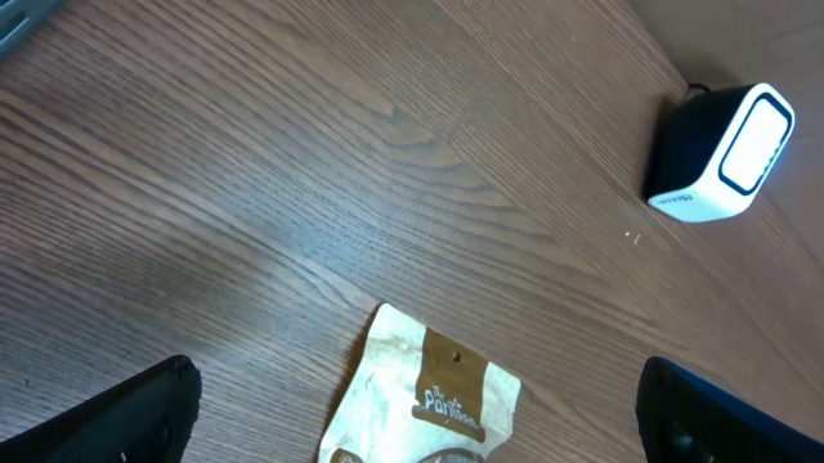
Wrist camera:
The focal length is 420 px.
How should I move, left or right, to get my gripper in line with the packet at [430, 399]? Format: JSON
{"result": "right"}
